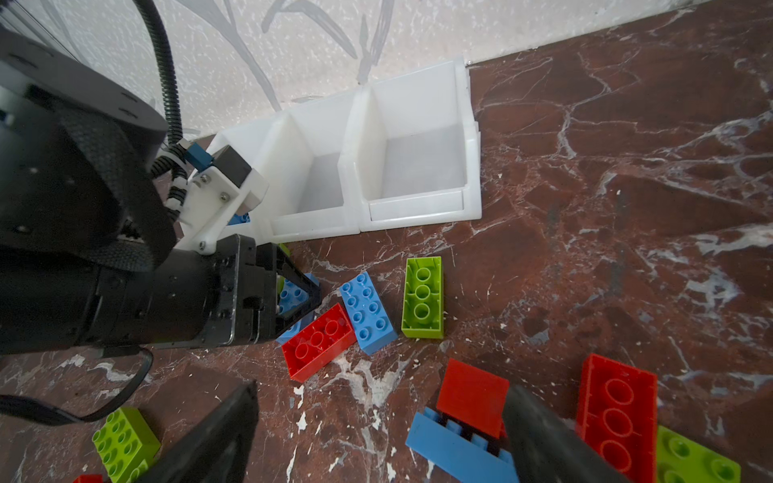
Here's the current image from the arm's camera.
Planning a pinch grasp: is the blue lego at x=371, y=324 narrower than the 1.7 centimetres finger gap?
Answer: No
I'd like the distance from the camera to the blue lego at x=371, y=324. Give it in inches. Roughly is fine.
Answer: 9 inches
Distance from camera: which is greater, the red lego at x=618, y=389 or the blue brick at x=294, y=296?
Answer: The blue brick
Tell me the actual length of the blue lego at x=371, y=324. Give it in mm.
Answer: 66 millimetres
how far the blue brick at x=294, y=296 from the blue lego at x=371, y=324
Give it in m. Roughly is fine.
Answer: 0.08 metres
